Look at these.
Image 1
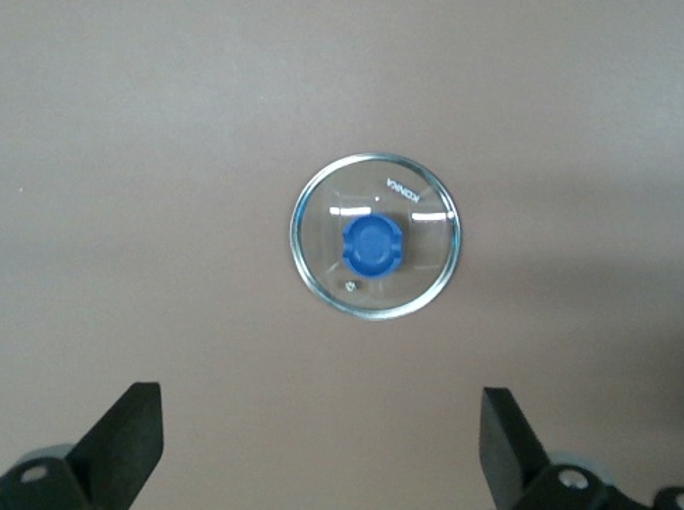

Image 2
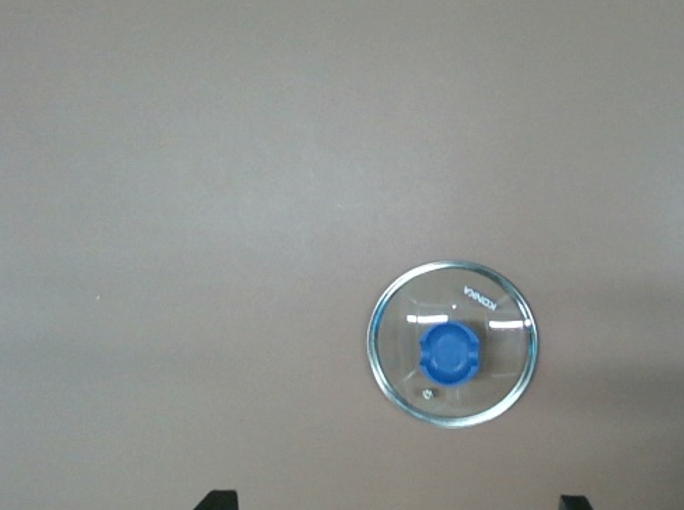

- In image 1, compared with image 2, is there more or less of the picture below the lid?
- More.
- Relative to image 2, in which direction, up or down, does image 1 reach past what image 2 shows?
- Down.
